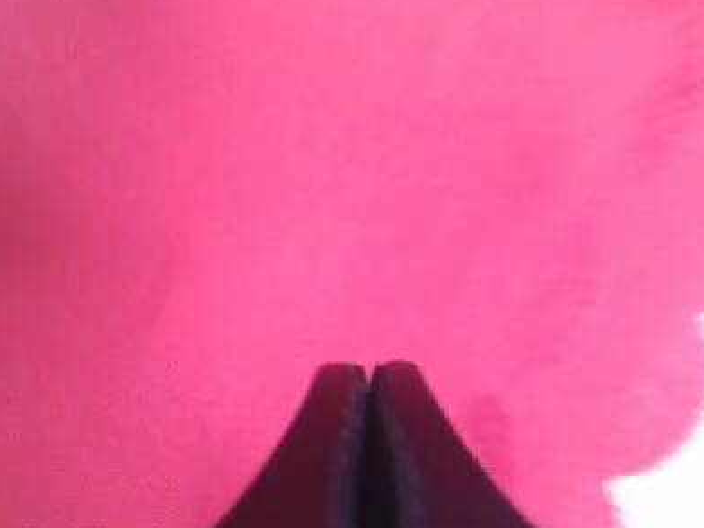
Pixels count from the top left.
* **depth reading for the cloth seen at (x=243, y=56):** 160 mm.
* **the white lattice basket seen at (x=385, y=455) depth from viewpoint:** Not in view.
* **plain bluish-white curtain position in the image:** No plain bluish-white curtain visible.
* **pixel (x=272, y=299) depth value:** 171 mm.
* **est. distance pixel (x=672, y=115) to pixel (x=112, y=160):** 104 mm.
